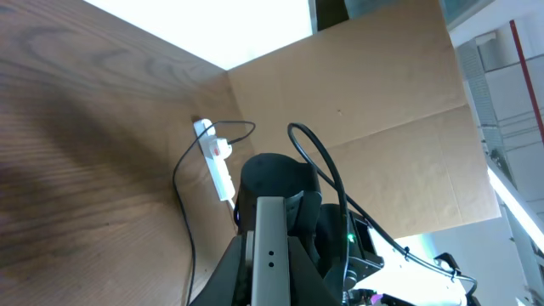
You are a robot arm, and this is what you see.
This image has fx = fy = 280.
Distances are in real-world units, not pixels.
Length of the straight line joining pixel (164, 291) and pixel (229, 200)? Tell me briefly.
=> 31.8cm or so.
Compare the depth of pixel (86, 65) and pixel (449, 90); which is closer to the camera? Tell me briefly.
=> Going with pixel (86, 65).
Tell me the distance between pixel (86, 65) and pixel (449, 90). Tell me briefly.
=> Just about 100.8cm.
Which one's further back, pixel (252, 87) or pixel (229, 200)? Tell me briefly.
=> Probably pixel (252, 87).
Straight-line distance, pixel (252, 87) to pixel (450, 53)? Tell me briefly.
=> 69.0cm
